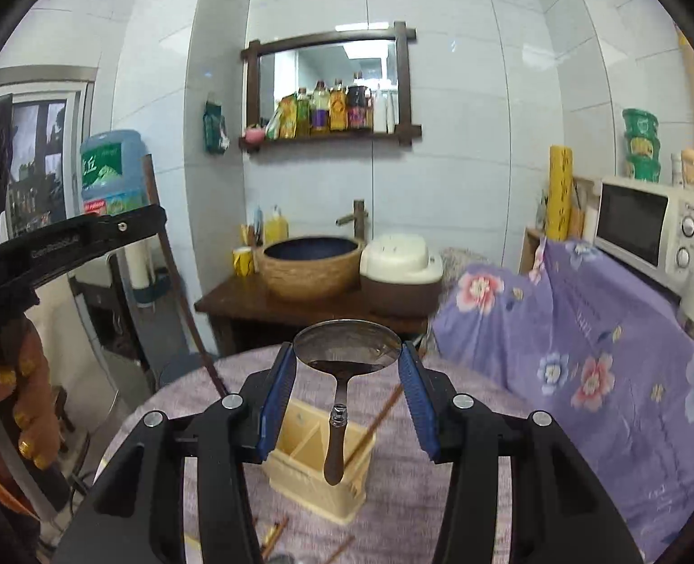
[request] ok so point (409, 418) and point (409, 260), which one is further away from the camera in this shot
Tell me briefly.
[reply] I'd go with point (409, 260).
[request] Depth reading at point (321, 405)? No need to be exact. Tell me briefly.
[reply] It's 475 millimeters away.
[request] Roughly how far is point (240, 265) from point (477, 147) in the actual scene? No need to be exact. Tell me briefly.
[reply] 1108 millimeters or so.
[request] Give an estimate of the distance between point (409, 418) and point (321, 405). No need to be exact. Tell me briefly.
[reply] 159 millimeters
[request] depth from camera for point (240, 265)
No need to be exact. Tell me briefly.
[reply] It's about 1110 millimeters away.
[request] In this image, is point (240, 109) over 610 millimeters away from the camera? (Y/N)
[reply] Y
